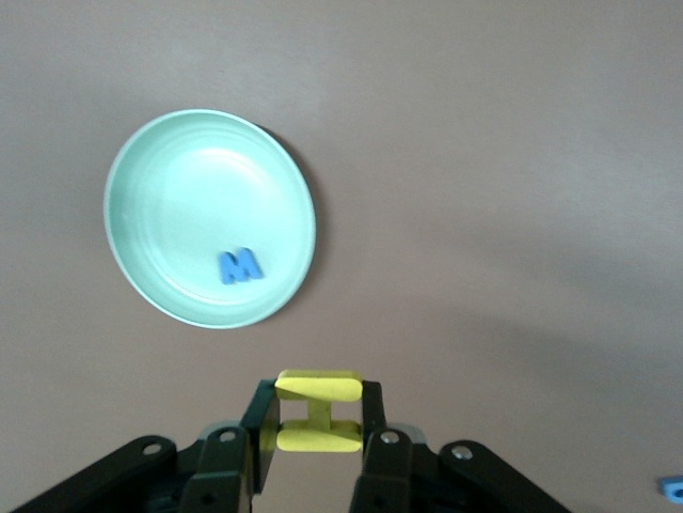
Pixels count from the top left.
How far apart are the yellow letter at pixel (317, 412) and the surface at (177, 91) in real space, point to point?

13.3 in

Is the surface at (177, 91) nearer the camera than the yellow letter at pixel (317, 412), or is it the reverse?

The yellow letter at pixel (317, 412)

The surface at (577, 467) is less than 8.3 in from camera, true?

No

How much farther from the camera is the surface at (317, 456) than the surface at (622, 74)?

4.8 in

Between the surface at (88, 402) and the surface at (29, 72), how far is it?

13.8 in

